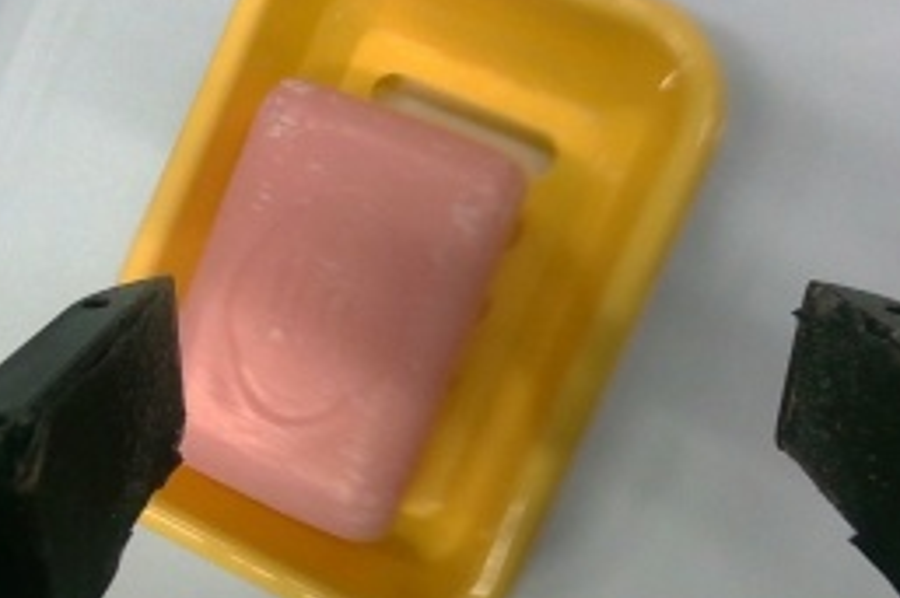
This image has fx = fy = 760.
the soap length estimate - 8 centimeters
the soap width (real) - 5 centimeters
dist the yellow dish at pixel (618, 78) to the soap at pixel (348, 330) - 7 centimeters
